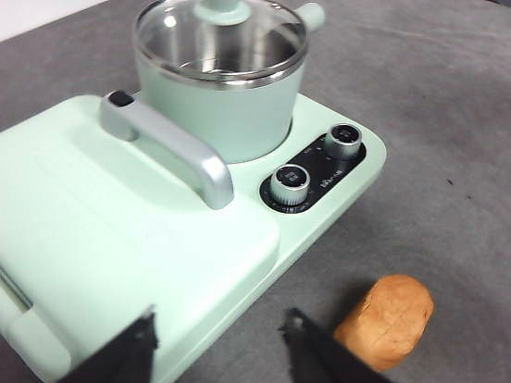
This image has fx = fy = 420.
Input: For a two-finger grasp, how wide is the small knob at <290, 180> (inches)?
Output: 1.3
Input: Depth of the small knob at <290, 180> from the viewer (inches)?
Output: 14.2
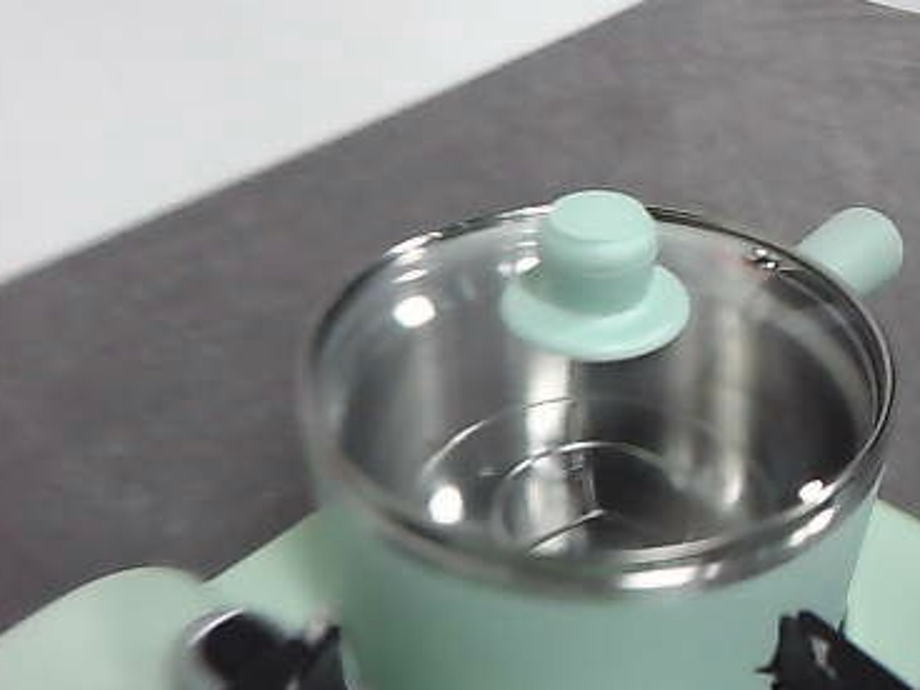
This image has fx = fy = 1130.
Input: For a two-finger grasp, how wide is the smooth mint-green plastic knob at <596, 303> (inches)?
Output: 1.7
Input: Depth of the smooth mint-green plastic knob at <596, 303> from the viewer (inches)?
Output: 11.2
